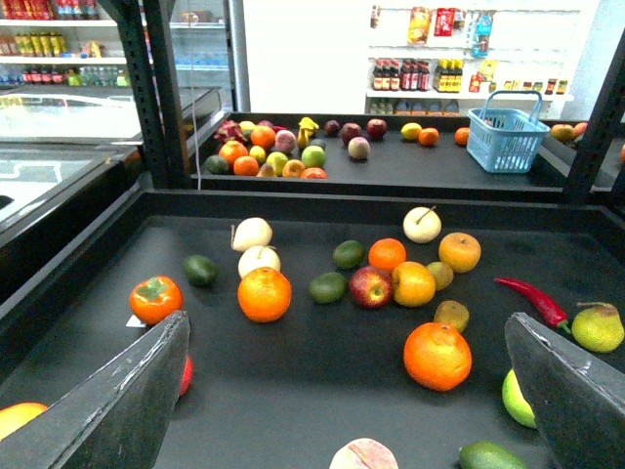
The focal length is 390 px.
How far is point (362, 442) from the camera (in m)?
0.50
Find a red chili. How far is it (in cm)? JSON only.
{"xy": [554, 315], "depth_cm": 71.1}
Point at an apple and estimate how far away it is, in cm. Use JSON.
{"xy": [369, 282], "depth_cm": 73.9}
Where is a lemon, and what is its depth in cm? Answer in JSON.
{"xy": [411, 131], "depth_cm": 182.5}
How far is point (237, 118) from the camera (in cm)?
186.8
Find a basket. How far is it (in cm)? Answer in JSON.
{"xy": [506, 137], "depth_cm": 145.1}
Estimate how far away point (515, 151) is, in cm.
148.4
